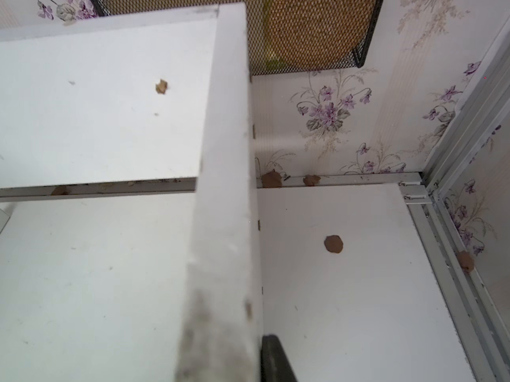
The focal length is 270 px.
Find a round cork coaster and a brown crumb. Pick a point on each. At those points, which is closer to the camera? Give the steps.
Round cork coaster: pixel (322, 6), depth ≈ 25.0 cm
Brown crumb: pixel (333, 242), depth ≈ 43.7 cm
Comparison: 25.0 < 43.7
Closer: round cork coaster
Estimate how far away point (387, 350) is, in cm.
34.7
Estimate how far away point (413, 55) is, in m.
0.369
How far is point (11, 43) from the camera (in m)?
0.109
